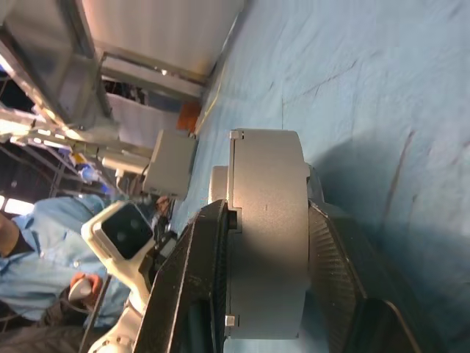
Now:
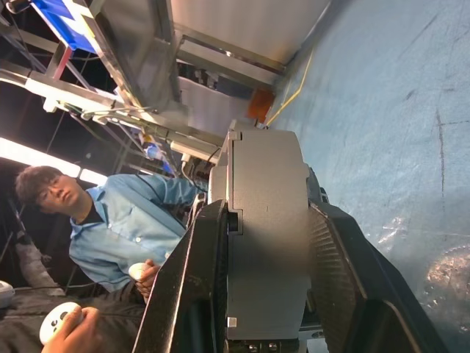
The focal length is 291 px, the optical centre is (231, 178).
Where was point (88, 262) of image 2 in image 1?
[18, 297]
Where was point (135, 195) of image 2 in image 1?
[69, 218]
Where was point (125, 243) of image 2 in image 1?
[62, 270]
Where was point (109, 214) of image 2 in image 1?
[40, 242]
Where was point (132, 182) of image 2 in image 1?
[64, 205]
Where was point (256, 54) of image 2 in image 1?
[180, 67]
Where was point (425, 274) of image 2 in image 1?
hidden
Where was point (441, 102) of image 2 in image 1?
[283, 89]
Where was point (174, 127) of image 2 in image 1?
[103, 142]
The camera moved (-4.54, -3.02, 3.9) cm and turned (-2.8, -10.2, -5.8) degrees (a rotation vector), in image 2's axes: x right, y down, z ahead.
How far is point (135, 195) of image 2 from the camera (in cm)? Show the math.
Same point in image 1: (69, 218)
Lens distortion: small
With the camera's turn undone = (69, 218) rotated by (2.8, 10.2, 5.8) degrees = (130, 188)
Shift in y = 188 - 195 = -7 px, too small to triangulate
Depth ~ 133.1 cm
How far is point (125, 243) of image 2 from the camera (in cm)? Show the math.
Same point in image 1: (62, 270)
Lens distortion: small
With the camera's turn undone = (62, 270) rotated by (2.8, 10.2, 5.8) degrees = (120, 234)
Shift in y = 234 - 243 = -9 px, too small to triangulate
Depth ~ 127.6 cm
